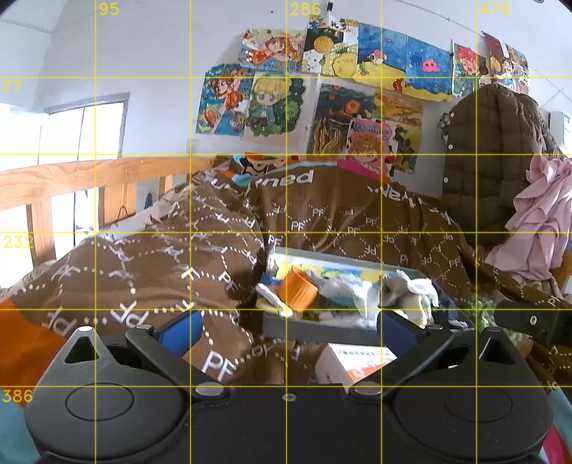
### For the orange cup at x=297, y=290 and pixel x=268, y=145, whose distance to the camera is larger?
pixel x=268, y=145

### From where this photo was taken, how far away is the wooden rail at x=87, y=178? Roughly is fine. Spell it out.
thirty-eight centimetres

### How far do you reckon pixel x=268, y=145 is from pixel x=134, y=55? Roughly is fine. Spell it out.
one hundred four centimetres

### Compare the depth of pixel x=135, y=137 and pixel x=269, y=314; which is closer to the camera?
pixel x=269, y=314

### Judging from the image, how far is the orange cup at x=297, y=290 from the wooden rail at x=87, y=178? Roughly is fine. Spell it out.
forty-one centimetres

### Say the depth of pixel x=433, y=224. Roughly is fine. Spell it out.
seventy-two centimetres

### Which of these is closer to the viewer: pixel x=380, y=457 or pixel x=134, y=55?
pixel x=380, y=457

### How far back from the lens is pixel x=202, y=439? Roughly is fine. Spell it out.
four centimetres

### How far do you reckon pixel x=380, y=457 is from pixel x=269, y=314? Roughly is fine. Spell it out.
thirty centimetres

